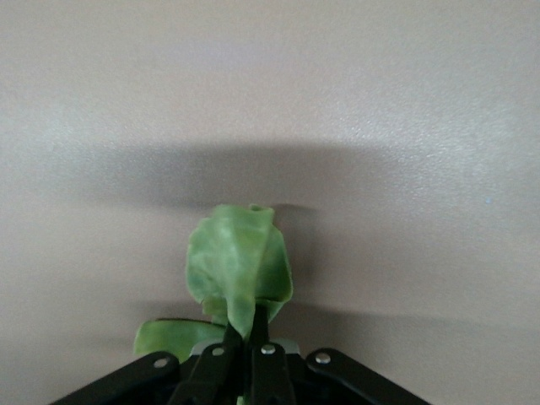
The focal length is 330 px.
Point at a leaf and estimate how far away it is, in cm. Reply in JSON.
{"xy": [237, 267], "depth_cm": 13.8}
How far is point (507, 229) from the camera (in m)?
0.137
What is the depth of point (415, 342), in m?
0.148
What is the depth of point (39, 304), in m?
0.185
